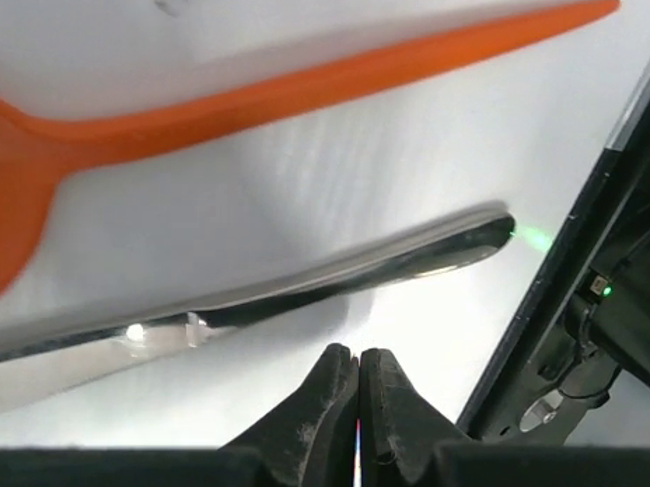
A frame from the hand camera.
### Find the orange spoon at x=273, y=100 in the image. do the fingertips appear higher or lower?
Lower.

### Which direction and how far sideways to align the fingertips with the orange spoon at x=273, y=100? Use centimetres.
1.5 cm to the left.

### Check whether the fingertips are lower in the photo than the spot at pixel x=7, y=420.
No.

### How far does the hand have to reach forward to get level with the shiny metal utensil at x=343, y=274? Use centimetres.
1.3 cm.

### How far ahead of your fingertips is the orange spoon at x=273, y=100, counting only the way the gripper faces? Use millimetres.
7 mm.

